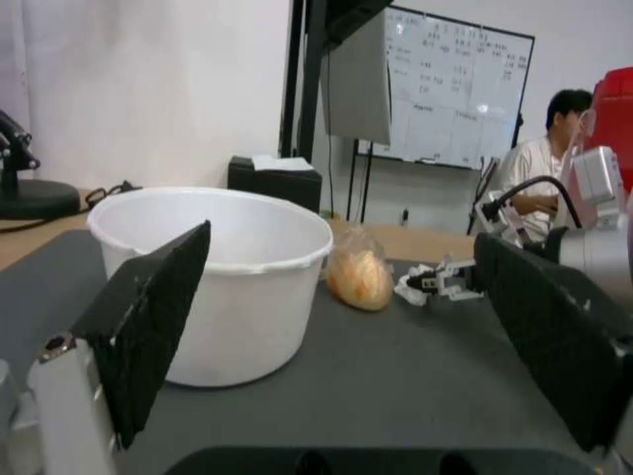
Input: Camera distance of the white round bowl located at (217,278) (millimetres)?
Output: roughly 231 mm
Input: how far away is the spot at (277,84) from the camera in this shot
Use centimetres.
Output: roughly 75.9 cm
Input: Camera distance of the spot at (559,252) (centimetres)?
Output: roughly 33.4 cm
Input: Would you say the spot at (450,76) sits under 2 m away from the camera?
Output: no
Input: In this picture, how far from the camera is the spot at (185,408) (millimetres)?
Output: roughly 249 mm
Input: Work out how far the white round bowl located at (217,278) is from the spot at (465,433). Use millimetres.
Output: roughly 229 mm
